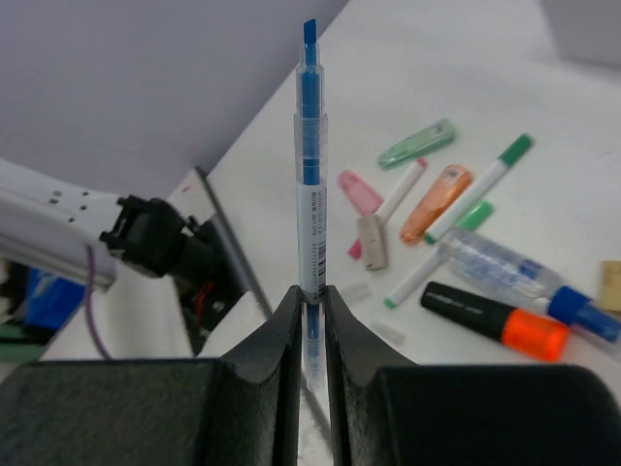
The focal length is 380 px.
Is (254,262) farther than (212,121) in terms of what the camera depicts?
No

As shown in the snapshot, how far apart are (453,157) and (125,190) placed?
61.3 cm

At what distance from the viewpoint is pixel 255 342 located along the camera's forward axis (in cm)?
9.1

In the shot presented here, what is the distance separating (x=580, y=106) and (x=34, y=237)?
0.832m

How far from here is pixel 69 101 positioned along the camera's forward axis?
615 mm

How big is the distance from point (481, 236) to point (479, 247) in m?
0.016

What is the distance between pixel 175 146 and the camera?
723mm

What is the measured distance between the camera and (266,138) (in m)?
0.642

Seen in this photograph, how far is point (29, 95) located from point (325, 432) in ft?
2.155

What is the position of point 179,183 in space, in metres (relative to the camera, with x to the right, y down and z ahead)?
(-0.278, -0.113, 0.765)

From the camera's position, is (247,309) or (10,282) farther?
(10,282)

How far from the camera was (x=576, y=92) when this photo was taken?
1.035 feet

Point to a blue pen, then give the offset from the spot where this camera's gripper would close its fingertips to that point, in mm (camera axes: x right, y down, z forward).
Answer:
(309,165), offset (-1, -40, -36)

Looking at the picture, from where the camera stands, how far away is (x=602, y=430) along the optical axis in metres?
0.030

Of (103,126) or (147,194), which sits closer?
(103,126)

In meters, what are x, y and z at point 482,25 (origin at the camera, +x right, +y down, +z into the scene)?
(0.185, -0.240, 0.425)

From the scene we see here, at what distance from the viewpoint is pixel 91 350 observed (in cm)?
70.1

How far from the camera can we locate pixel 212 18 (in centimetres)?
64.0
